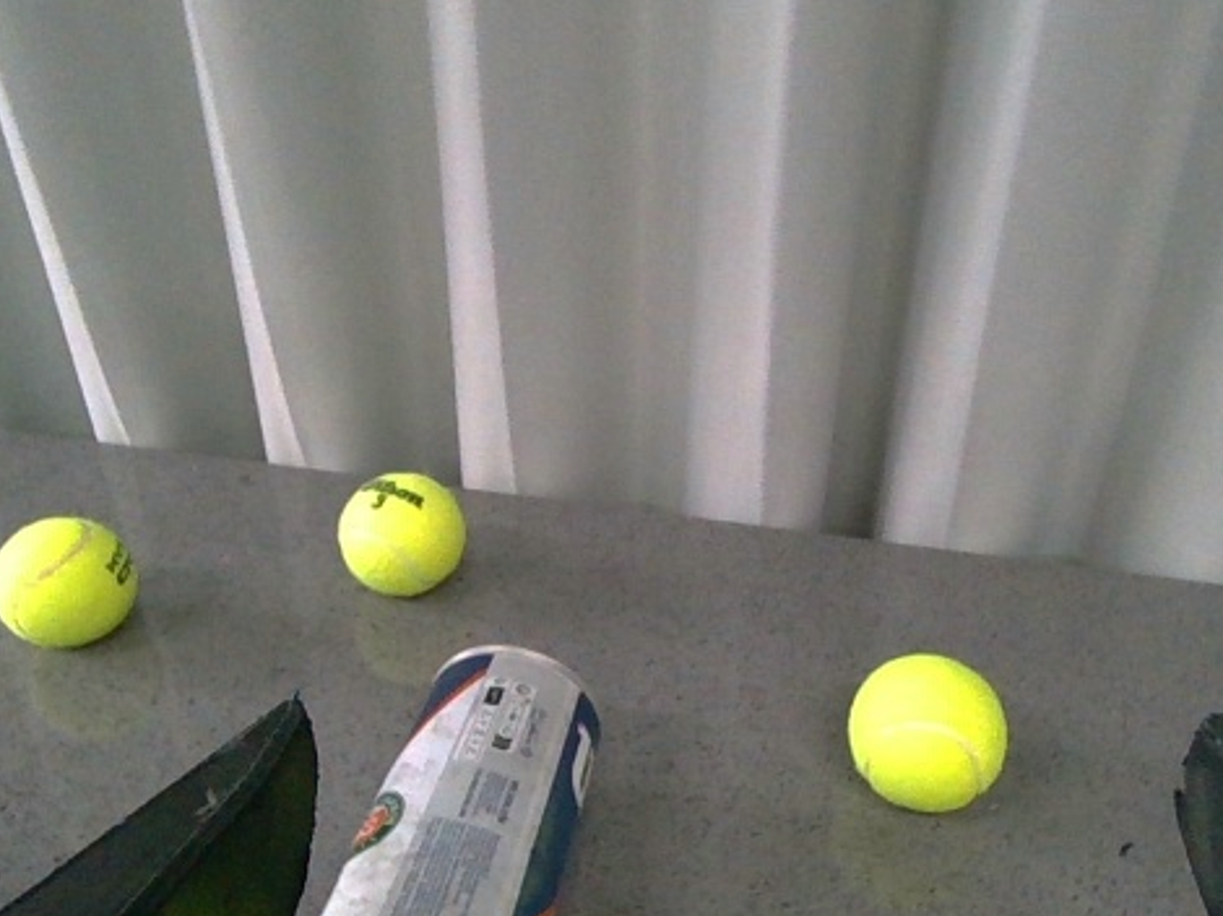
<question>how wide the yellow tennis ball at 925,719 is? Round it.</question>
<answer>7 cm</answer>
